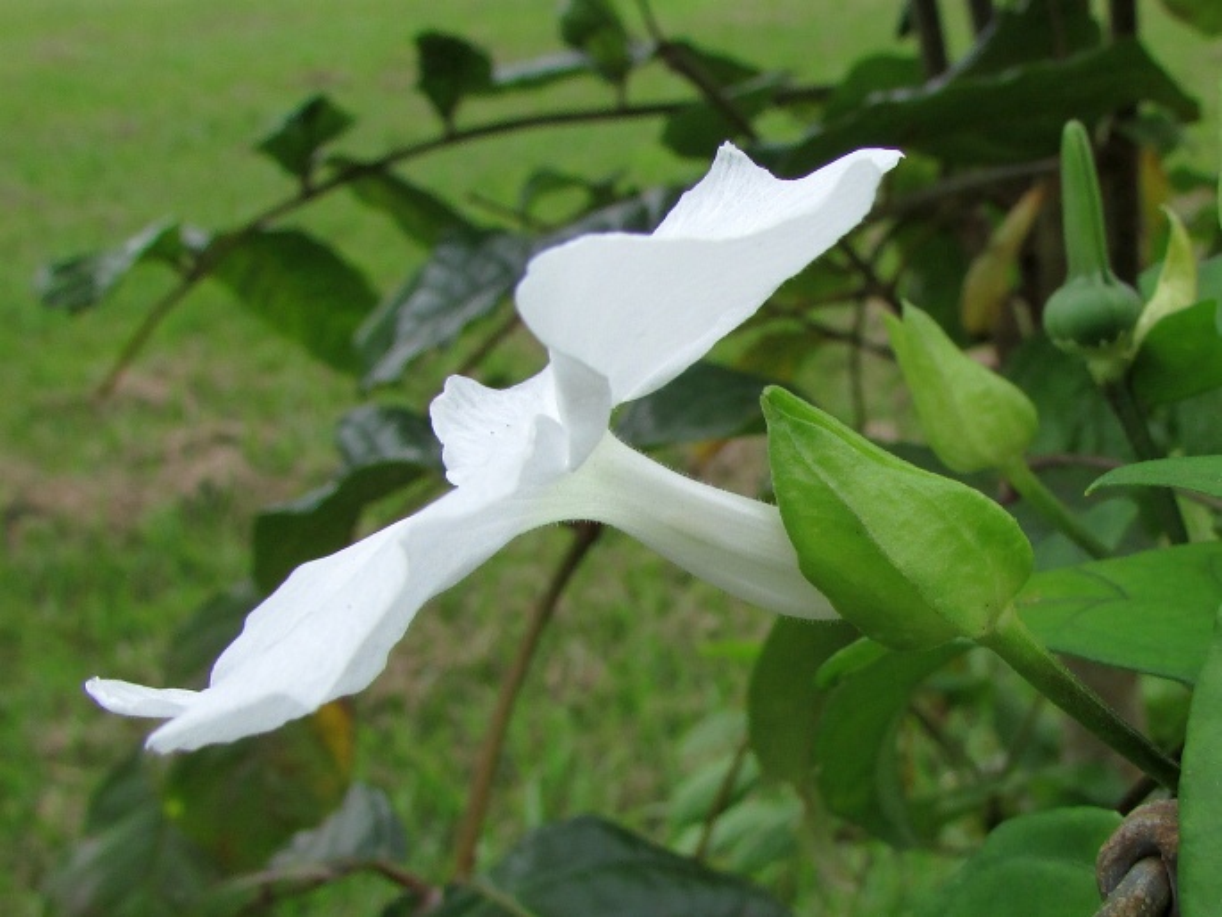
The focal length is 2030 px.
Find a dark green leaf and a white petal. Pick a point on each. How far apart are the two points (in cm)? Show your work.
Dark green leaf: at (992, 111), depth: about 22.2 cm
White petal: at (329, 621), depth: about 11.8 cm
Gap across the image: about 7.5 cm
Depth gap = 22.2 - 11.8 = 10.4 cm
Total distance = sqrt(gap across the image^2 + depth gap^2) = sqrt(7.5^2 + 10.4^2) = 12.8 cm
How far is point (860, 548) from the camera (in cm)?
12.8
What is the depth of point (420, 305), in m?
0.244
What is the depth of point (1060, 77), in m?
0.216
